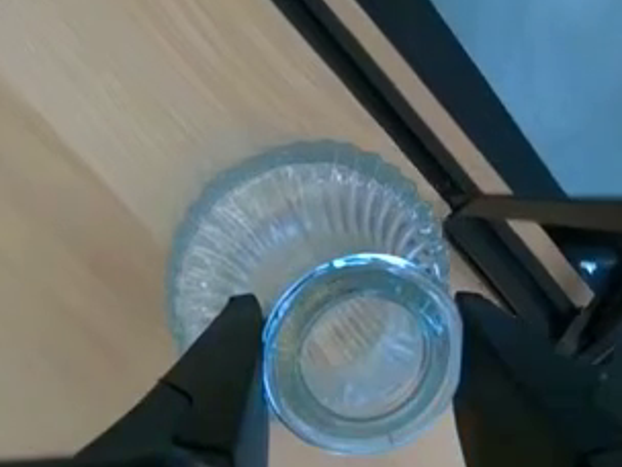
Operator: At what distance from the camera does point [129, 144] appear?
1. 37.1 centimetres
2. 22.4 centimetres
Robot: 2
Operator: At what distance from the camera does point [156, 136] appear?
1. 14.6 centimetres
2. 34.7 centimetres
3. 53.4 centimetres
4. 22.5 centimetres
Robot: 4
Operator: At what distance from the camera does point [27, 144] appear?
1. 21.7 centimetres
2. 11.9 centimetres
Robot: 1
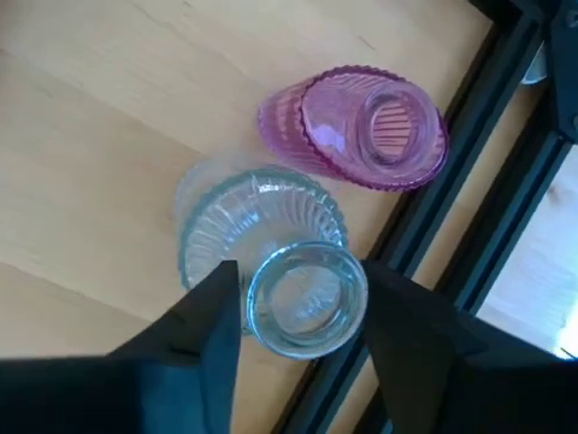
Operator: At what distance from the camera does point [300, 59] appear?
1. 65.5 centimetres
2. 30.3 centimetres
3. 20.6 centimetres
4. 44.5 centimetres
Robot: 3
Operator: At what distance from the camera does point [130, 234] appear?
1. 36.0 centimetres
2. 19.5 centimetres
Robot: 2
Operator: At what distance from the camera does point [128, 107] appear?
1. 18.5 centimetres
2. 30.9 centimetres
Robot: 1
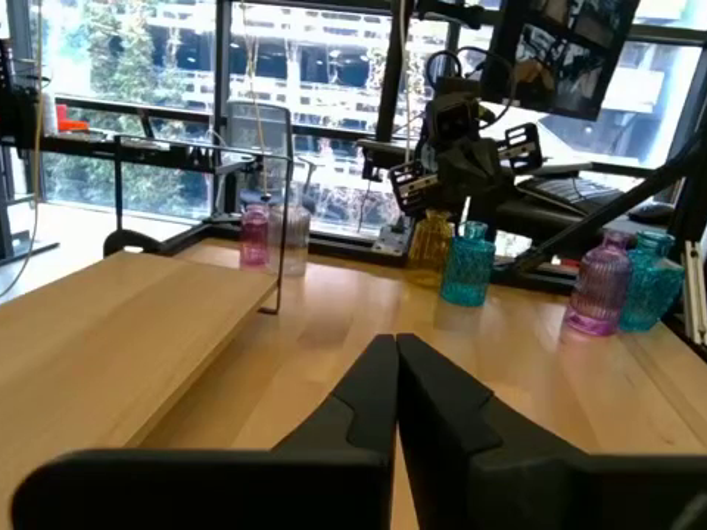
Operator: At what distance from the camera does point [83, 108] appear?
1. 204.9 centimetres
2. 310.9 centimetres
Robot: 2
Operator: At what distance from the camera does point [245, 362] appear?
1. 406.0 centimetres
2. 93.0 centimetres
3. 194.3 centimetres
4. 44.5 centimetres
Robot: 4
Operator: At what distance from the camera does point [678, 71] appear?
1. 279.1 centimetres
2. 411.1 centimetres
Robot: 1
